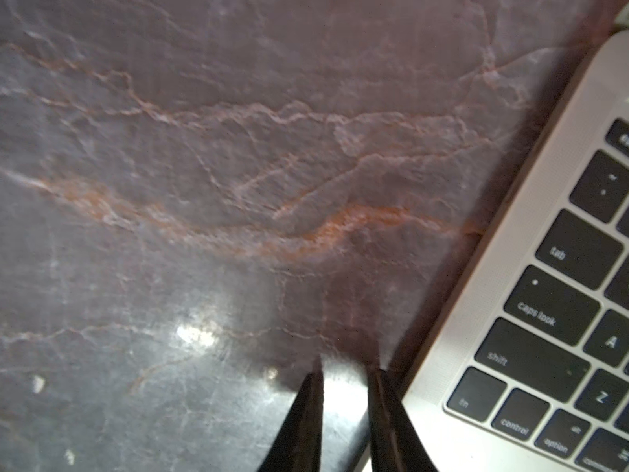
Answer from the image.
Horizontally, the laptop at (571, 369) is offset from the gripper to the right.
